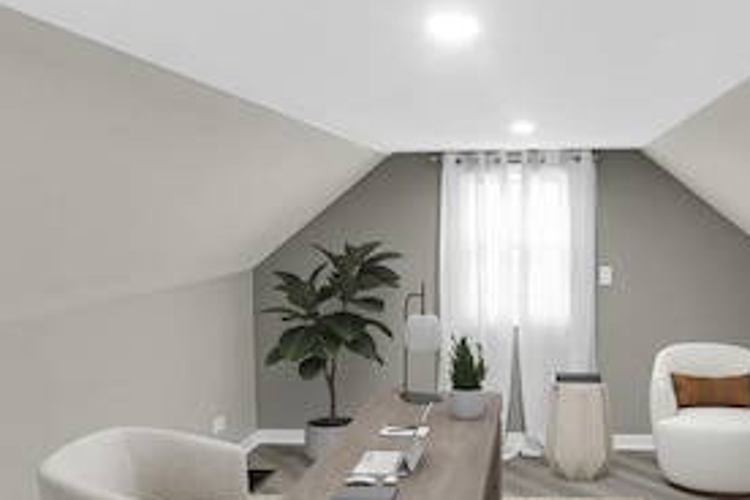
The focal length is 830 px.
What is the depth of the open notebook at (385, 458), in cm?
306.4
